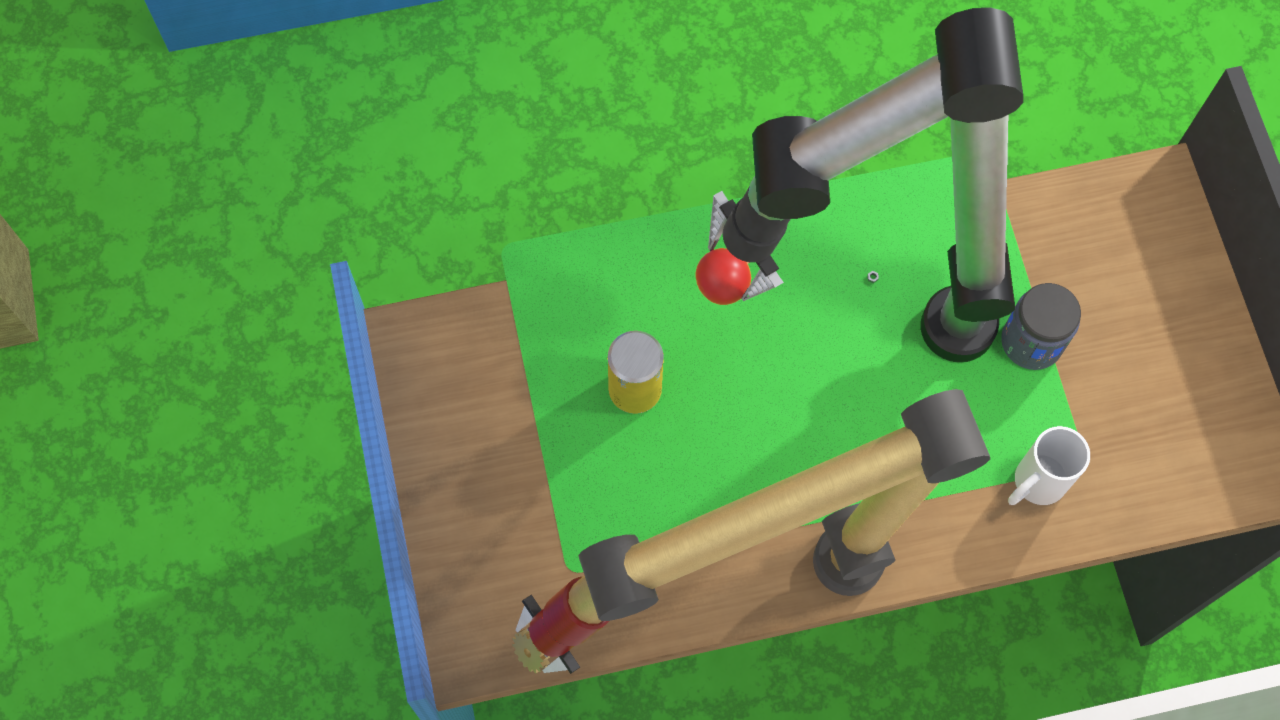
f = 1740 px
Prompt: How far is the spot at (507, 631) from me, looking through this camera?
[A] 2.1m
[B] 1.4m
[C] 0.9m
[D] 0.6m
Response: [A] 2.1m

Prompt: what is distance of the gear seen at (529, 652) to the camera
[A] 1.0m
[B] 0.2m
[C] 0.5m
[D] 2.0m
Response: [D] 2.0m

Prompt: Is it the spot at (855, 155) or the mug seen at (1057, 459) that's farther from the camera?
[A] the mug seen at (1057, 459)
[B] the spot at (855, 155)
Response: [A] the mug seen at (1057, 459)

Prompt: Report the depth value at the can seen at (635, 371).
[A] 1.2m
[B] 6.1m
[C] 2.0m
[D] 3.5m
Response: [C] 2.0m

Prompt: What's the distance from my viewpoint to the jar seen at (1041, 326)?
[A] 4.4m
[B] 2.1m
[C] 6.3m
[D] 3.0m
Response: [B] 2.1m

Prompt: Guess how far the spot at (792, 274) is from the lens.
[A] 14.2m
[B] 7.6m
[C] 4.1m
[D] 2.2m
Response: [D] 2.2m

